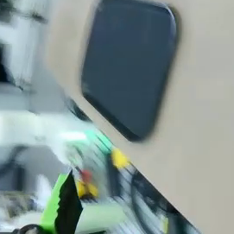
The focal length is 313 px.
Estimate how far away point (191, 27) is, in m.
0.502
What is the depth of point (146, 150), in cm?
57.6
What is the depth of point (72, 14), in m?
0.917
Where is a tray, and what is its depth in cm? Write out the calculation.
Position in the image: (128, 64)
Edge pixels: (113, 125), (143, 0)
Size in pixels = √((143 - 113)² + (125 - 0)²) = 129 px
Real size ≈ 26.4 cm
Depth = focal length · real size / size in pixels = 313 · 26.4 / 129 = 64.1 cm
